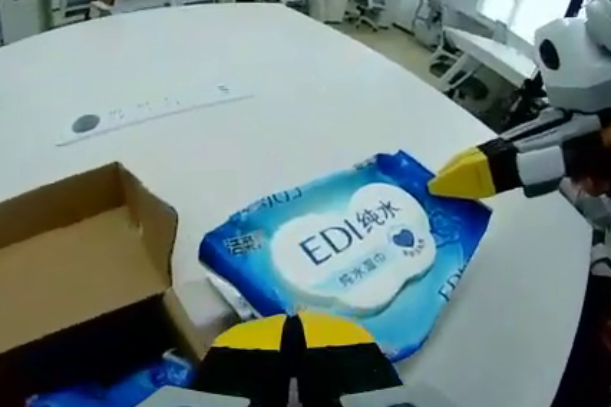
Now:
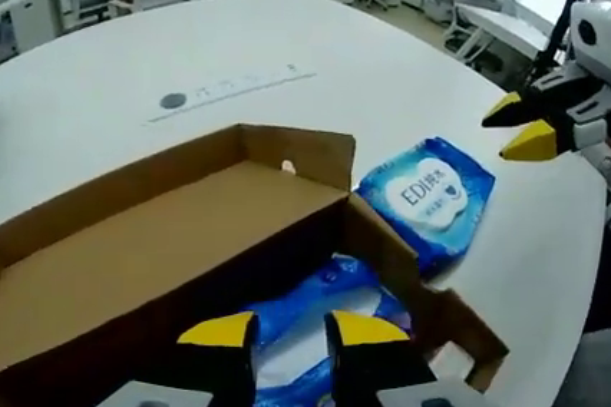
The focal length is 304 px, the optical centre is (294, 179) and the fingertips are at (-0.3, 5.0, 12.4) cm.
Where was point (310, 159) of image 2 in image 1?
[149, 229]
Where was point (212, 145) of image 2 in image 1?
[84, 186]
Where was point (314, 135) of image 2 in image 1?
[155, 202]
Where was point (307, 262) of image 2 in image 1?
[137, 354]
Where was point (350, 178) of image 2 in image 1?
[170, 268]
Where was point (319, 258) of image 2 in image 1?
[152, 353]
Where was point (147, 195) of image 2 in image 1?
[28, 233]
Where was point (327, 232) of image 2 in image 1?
[150, 329]
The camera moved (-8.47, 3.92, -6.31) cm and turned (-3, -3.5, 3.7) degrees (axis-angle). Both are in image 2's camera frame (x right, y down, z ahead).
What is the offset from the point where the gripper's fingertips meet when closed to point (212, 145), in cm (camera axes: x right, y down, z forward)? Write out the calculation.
Match in image 1: (84, 186)
Lens distortion: too large to triangulate
Depth by eye ≈ 29.4 cm
Right of the camera ≈ -8.1 cm
Down from the camera ≈ -3.4 cm
From the fingertips = (right, down, depth) − fingertips = (-8.1, -3.4, 29.4) − (-0.3, 5.0, 12.4) = (-7.8, -8.4, 17.0) cm
Between the fingers? no
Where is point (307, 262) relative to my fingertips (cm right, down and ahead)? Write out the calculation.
Match in image 1: (137, 354)
Lens distortion: too large to triangulate
Depth by eye ≈ 21.0 cm
Right of the camera ≈ 0.9 cm
Down from the camera ≈ 5.9 cm
From the fingertips = (right, down, depth) − fingertips = (0.9, 5.9, 21.0) − (-0.3, 5.0, 12.4) = (1.2, 0.9, 8.6) cm
Between the fingers? no
